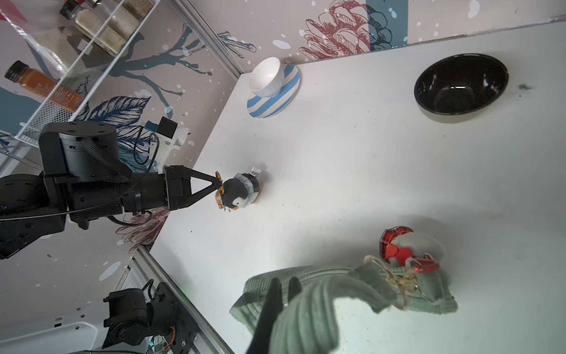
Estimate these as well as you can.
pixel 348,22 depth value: 51.6 cm
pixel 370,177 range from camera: 38.6 cm
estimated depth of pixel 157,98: 66.3 cm
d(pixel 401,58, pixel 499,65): 19.7 cm
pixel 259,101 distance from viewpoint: 66.5 cm
